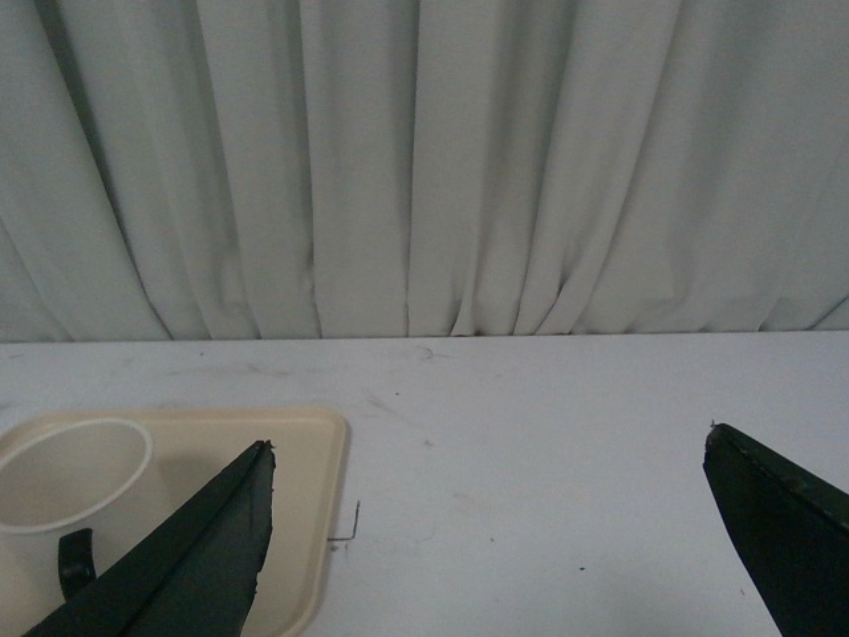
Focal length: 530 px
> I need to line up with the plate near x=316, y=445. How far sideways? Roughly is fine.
4 in to the left
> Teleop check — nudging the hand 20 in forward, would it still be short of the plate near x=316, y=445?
no
